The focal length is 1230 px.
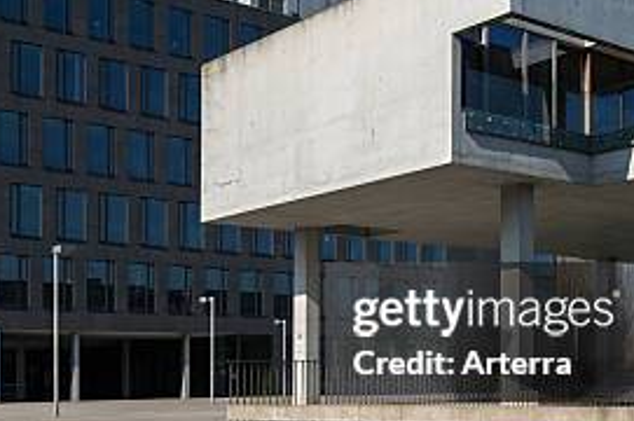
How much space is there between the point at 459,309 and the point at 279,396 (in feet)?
11.7

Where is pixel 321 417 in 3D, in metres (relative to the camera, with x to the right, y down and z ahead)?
(0.05, 2.93, 17.65)

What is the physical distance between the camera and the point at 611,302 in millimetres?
16387

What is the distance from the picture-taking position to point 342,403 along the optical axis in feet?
59.1

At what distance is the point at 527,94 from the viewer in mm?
21767

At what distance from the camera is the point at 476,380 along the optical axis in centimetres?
1737

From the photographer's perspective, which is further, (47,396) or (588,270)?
(47,396)

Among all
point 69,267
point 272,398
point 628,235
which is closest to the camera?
point 272,398

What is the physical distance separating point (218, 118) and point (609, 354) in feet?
40.5

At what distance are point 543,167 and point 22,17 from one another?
41.5 m

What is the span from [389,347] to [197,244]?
47.4m

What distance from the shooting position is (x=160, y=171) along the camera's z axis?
210ft

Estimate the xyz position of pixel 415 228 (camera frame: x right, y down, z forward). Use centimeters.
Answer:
(219, 39, 2822)

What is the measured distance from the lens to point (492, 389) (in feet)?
56.6

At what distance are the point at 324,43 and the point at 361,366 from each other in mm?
7554

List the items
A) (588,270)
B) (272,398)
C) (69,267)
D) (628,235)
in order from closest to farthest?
(588,270) → (272,398) → (628,235) → (69,267)

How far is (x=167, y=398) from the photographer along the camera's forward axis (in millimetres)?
63860

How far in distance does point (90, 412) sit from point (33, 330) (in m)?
18.8

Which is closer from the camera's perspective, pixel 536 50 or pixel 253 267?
pixel 536 50

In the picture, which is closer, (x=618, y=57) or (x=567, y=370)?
(x=567, y=370)

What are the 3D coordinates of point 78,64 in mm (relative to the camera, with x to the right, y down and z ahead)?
(-11991, -7358, 61119)

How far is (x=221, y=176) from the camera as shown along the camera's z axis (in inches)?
1023

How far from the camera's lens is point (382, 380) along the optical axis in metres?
17.8
